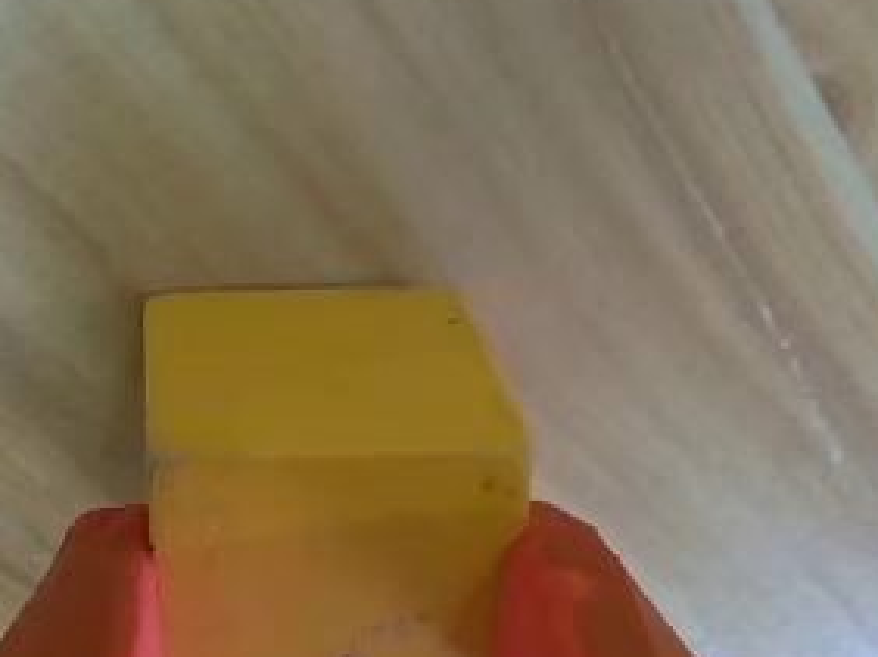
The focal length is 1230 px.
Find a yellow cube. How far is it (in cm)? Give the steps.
Location: (322, 527)
Edges: (151, 518), (527, 510)
Size in the image = sqrt((527 - 151)^2 + (518 - 510)^2) = 376 px
True size ≈ 3.9 cm
Depth = focal length * true size / size in the image = 1230 * 3.9 / 376 = 12.8 cm
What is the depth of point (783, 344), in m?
0.17
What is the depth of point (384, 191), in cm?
14.9
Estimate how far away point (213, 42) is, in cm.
13.6
